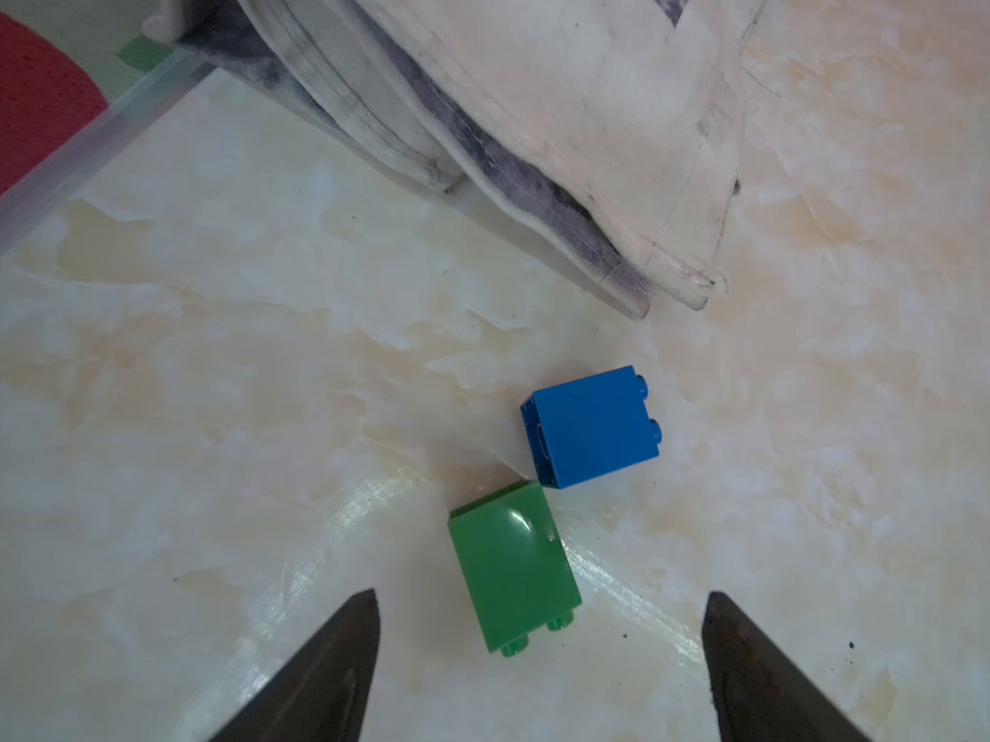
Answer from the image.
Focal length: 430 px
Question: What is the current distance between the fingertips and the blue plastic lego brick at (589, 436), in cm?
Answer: Roughly 6.3 cm.

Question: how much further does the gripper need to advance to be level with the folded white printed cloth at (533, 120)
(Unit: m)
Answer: Roughly 0.108 m.

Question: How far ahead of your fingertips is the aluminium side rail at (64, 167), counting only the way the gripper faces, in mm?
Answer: Roughly 119 mm.

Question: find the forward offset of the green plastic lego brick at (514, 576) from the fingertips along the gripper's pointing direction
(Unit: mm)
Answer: Roughly 31 mm.

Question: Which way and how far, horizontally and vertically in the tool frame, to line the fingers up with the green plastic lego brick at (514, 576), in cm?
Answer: Left: 0.8 cm and down: 2.8 cm.

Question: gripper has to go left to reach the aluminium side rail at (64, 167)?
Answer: Yes.

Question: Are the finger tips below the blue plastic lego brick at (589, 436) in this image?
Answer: Yes.

